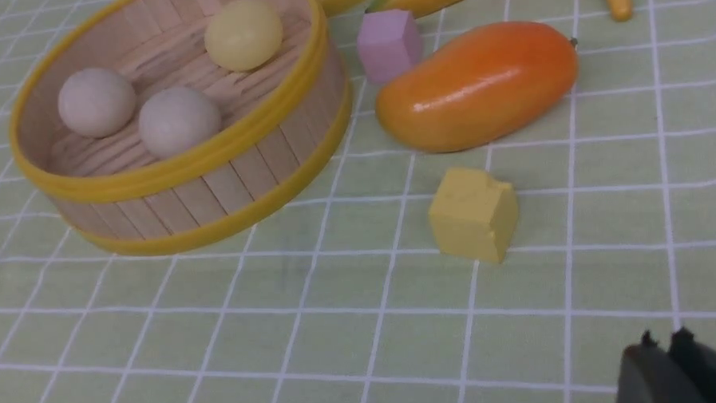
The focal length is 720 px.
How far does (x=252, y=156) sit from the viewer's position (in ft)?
1.430

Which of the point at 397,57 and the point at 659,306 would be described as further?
the point at 397,57

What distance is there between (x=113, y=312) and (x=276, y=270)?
0.108 meters

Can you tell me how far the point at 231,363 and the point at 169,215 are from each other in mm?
101

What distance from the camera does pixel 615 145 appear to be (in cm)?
41.5

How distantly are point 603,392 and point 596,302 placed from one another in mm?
48

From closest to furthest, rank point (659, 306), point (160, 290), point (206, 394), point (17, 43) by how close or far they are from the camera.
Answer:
point (659, 306)
point (206, 394)
point (160, 290)
point (17, 43)

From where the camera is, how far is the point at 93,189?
0.432m

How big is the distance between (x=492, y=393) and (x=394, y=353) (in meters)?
0.056

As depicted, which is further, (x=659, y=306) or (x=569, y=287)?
(x=569, y=287)

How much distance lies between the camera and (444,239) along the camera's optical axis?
0.391 m

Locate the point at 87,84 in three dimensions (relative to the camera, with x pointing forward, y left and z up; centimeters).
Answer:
(50.5, 18.4, 8.0)

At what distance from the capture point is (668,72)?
1.443ft

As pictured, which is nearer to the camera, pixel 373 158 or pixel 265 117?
pixel 265 117

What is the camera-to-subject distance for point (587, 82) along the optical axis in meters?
0.456

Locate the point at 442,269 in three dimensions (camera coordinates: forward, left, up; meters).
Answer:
(0.396, -0.047, -0.037)

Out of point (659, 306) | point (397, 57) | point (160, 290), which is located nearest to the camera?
point (659, 306)

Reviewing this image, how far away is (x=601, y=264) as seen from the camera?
36.7 cm

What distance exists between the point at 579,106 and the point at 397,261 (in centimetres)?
15.1

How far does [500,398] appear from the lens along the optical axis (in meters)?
0.336

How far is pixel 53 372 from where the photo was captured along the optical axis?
17.18 inches

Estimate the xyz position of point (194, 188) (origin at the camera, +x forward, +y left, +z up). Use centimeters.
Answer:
(43.2, 9.7, 0.7)

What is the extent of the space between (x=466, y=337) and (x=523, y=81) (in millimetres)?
152
